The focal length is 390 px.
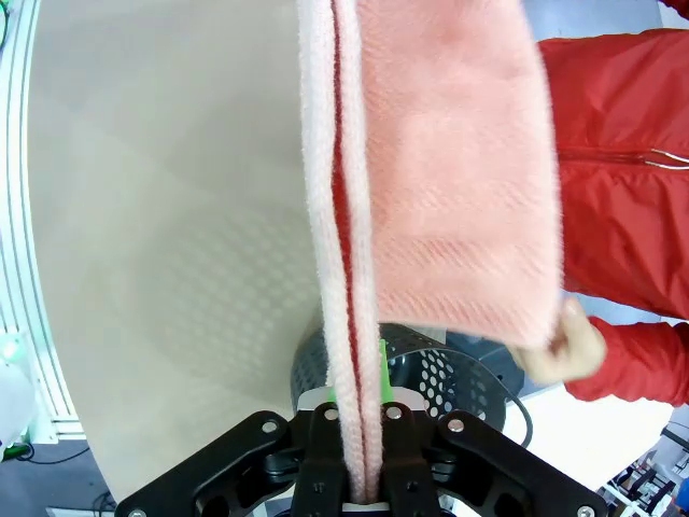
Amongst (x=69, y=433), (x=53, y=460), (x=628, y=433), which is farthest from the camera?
(x=53, y=460)

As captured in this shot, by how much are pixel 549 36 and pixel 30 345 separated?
234.0 cm

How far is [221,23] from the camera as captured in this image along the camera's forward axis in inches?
16.38

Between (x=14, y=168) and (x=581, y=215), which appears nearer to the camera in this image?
(x=581, y=215)

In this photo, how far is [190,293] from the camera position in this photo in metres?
0.481

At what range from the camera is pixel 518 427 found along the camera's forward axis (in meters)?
0.738

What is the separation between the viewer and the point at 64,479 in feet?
4.414

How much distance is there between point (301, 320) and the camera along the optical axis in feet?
1.766

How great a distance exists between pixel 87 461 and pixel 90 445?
137.0 cm

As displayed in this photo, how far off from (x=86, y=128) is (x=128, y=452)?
1.564 feet

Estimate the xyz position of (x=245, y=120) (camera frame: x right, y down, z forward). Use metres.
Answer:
(-0.125, -0.183, 0.457)

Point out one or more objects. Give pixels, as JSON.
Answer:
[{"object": "towel", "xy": [431, 173]}]

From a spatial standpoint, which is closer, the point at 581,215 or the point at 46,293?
the point at 581,215

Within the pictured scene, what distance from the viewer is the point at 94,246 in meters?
0.427

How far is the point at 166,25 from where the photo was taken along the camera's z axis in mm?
394

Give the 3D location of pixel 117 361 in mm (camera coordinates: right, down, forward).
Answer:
(-316, 133, 465)

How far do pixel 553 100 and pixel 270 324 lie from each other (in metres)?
0.467

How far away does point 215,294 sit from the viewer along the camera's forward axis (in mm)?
493
